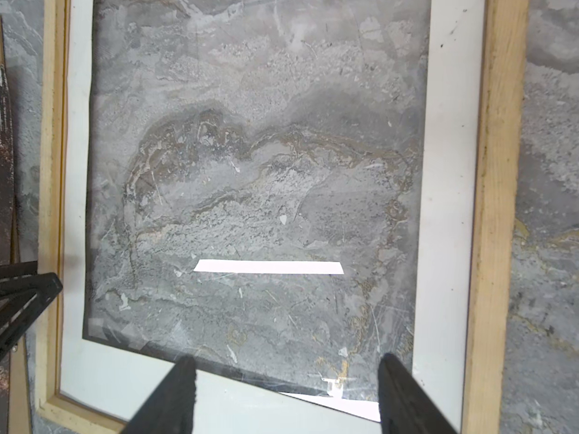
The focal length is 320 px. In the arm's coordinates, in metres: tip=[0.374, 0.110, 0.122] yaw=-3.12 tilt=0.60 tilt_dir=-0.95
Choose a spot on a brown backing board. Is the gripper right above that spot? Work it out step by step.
Brown backing board: at (494, 253)
Spot straight below the gripper: (345, 282)
Error right in the image ≈ 0.076 m
Error up in the image ≈ 0.024 m
Image right, in the arm's axes = (cos(yaw), sin(yaw)) = (cos(-3.12), sin(-3.12)) = (-1.000, -0.022)
Image up, in the arm's axes = (-sin(yaw), cos(yaw)) = (0.022, -1.000)
Move = error right * image right + error up * image up = 0.076 * (-1.000, -0.022) + 0.024 * (0.022, -1.000) = (-0.075, -0.026) m
Target = tip + move = (0.374, 0.110) + (-0.075, -0.026) = (0.299, 0.084) m
Length of the move = sqrt((-0.075)^2 + (-0.026)^2) = 0.079 m
Lined up (within 0.02 m)? 0.079 >= 0.02, so no
